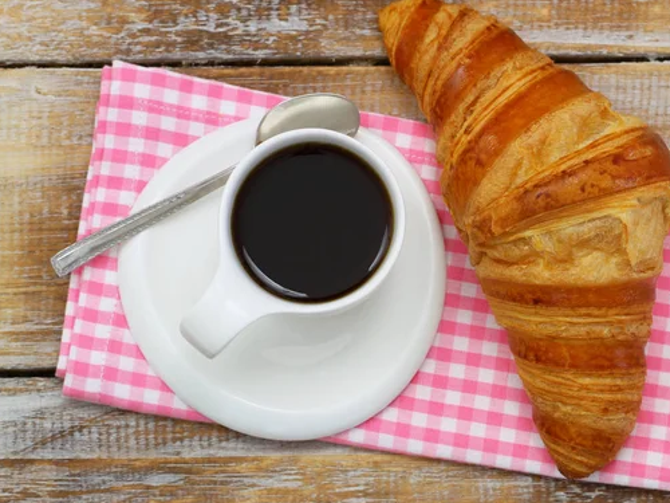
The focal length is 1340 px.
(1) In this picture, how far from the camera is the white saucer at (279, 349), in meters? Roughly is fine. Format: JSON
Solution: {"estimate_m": 0.53}
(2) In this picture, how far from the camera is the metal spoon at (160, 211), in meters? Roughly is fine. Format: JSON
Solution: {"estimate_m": 0.53}
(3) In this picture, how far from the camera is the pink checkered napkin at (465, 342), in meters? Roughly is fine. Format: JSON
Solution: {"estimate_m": 0.56}
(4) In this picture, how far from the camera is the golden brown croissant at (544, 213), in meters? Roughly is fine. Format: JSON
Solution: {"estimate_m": 0.50}
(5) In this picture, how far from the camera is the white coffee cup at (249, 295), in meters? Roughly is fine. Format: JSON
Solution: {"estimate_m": 0.48}
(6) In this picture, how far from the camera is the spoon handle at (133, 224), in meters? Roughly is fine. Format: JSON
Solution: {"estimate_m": 0.53}
